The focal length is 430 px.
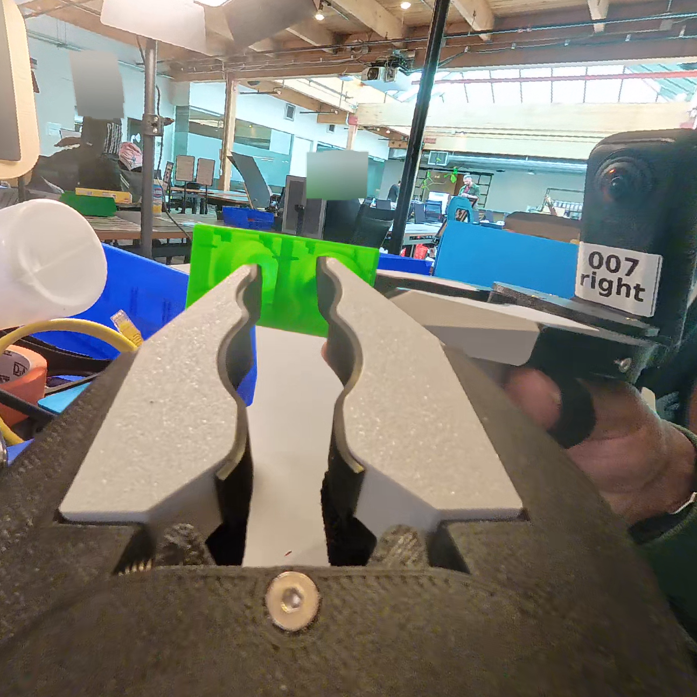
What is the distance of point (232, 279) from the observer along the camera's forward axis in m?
0.115

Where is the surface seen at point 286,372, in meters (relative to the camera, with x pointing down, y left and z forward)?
(0.020, 0.068, 0.435)

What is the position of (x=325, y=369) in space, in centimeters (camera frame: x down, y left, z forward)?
(1.7, 3.1, 45.6)

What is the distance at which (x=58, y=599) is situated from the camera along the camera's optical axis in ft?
0.172

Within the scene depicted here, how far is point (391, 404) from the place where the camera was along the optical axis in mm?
84

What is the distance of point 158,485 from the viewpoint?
66 mm

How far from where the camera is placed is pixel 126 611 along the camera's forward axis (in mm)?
49

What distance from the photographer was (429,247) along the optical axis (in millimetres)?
4439

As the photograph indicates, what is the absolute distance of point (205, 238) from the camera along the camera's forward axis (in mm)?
136

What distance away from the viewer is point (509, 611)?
56 millimetres

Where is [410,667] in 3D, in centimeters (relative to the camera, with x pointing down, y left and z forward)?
(3.2, -0.5, 5.0)

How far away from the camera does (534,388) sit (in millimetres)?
176
